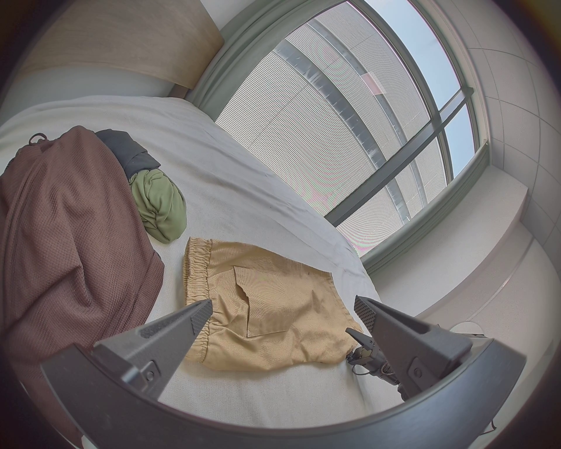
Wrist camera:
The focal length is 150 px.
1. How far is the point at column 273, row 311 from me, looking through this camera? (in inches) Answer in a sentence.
The point at column 273, row 311 is at a depth of 8.2 in.
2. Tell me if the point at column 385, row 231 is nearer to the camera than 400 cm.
yes
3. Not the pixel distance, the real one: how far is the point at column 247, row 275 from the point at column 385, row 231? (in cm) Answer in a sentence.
The actual distance between the point at column 247, row 275 and the point at column 385, row 231 is close to 187.1 cm.
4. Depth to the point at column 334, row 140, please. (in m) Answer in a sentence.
The distance from the camera to the point at column 334, row 140 is 1.102 m.
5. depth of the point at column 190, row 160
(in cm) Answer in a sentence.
The point at column 190, row 160 appears at a camera distance of 36.9 cm.
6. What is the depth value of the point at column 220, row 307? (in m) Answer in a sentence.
The estimated depth of the point at column 220, row 307 from the camera is 0.162 m.
